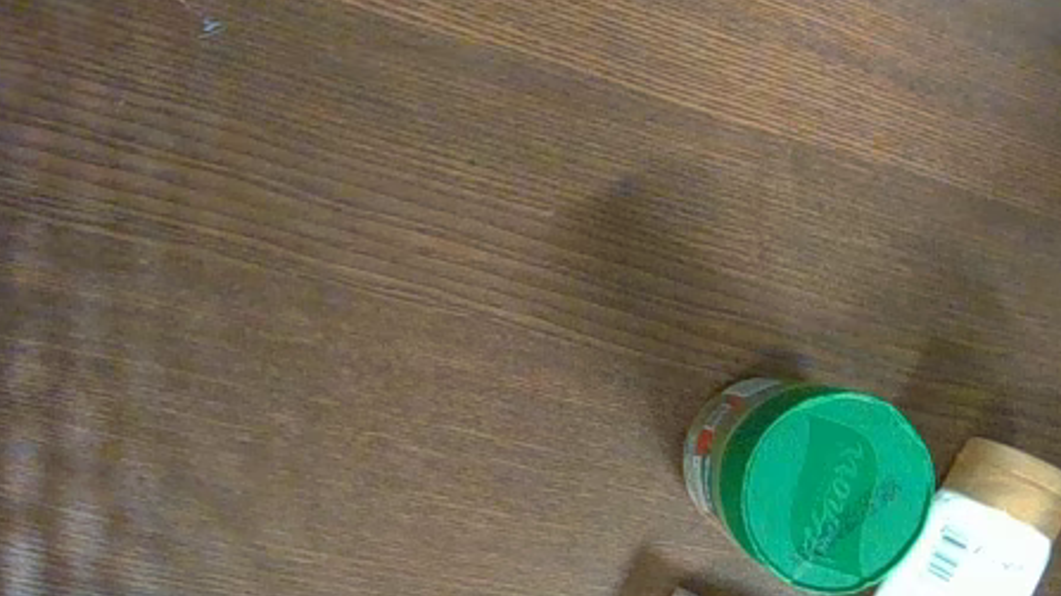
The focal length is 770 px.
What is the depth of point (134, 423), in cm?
28.3
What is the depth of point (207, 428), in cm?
28.8
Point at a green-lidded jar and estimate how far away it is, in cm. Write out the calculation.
Position in the image: (805, 457)
Edges: (745, 546), (877, 400)
Apparent size = sqrt((877 - 745)**2 + (546 - 400)**2) = 197 px
Actual size ~ 6.2 cm
Depth = focal length * actual size / apparent size = 770 * 6.2 / 197 = 24.2 cm
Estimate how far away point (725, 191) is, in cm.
31.7
